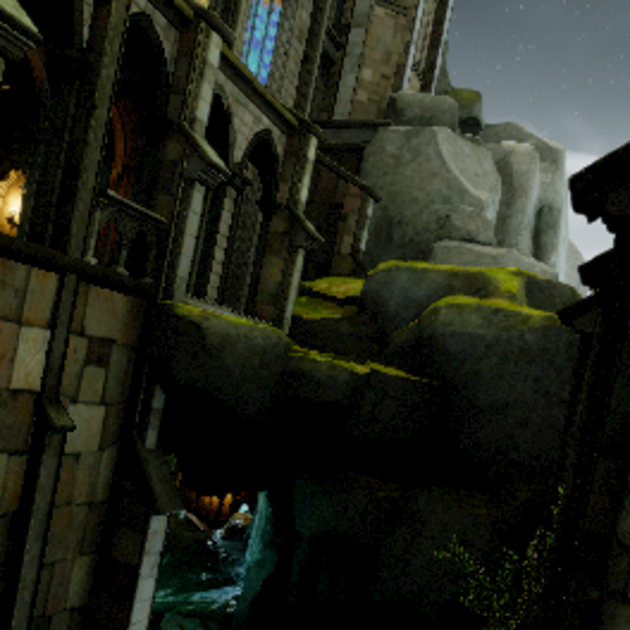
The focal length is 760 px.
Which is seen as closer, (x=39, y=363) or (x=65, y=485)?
(x=39, y=363)

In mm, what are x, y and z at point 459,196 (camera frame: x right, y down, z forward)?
(4685, -3915, 28040)

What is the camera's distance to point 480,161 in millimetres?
30500

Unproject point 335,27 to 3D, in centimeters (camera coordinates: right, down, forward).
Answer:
(49, -1105, 3160)

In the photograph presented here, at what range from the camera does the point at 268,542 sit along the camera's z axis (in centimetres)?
2098

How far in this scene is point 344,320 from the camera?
21.5 meters

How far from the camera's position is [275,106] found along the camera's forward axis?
19.7m

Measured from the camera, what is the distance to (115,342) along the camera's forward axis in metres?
14.2

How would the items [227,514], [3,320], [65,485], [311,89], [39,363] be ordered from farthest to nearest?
[227,514], [311,89], [65,485], [39,363], [3,320]

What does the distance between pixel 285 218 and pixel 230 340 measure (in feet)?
22.1

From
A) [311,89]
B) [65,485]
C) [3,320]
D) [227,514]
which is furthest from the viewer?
[227,514]

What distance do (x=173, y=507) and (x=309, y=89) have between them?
18.1m

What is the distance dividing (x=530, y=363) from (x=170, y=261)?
8.31 m

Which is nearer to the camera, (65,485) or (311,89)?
(65,485)

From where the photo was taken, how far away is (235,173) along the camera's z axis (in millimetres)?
18233

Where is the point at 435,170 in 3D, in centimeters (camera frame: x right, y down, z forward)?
(390, -486, 2822)

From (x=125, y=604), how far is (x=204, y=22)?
11.6 metres

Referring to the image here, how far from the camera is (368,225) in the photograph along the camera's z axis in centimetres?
2717

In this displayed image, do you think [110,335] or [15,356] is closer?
[15,356]

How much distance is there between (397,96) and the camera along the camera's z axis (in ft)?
99.8

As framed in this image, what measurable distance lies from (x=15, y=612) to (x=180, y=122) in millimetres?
9690

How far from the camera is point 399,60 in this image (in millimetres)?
31607

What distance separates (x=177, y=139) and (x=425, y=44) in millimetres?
22811
